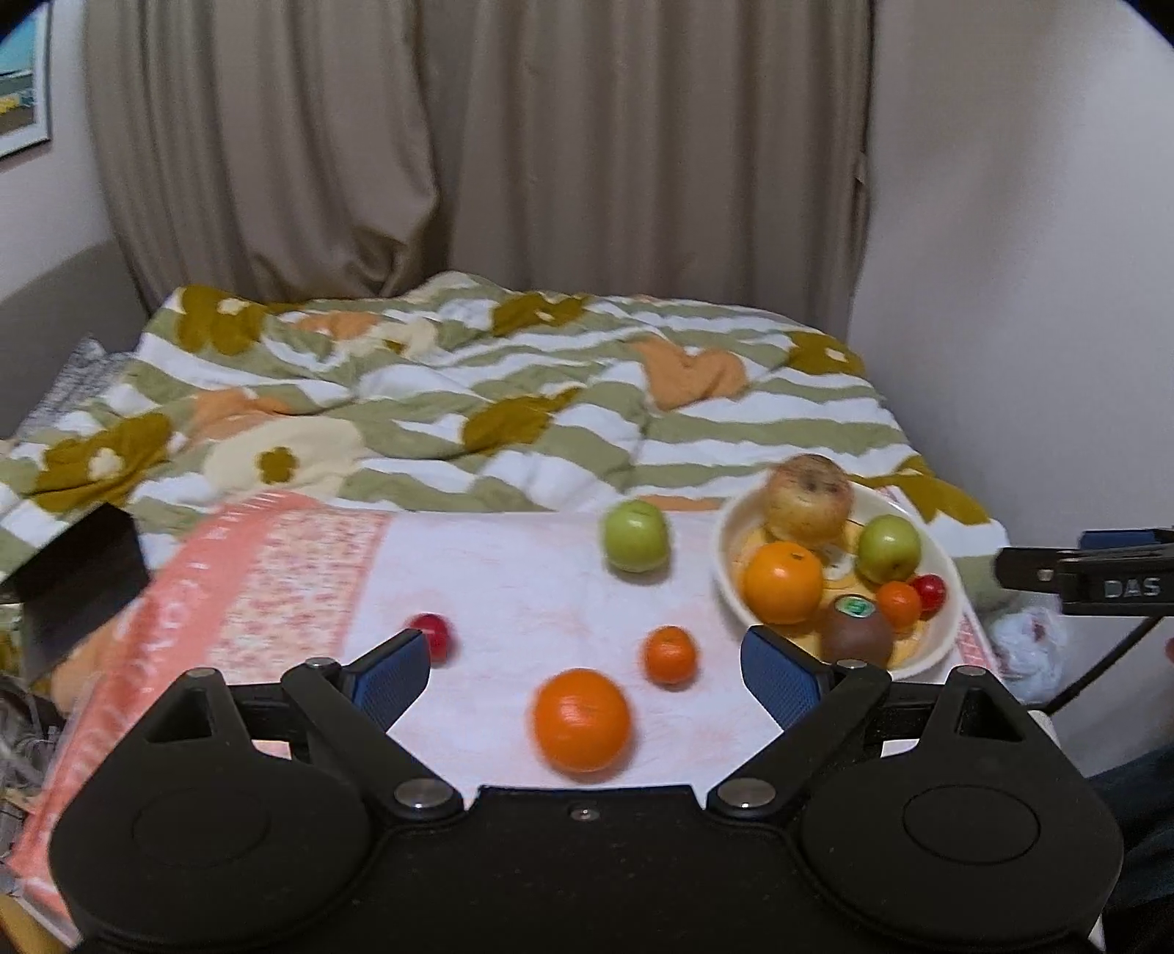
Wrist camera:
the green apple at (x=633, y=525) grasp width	5 cm
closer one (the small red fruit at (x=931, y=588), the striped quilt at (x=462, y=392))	the small red fruit
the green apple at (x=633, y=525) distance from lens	38 cm
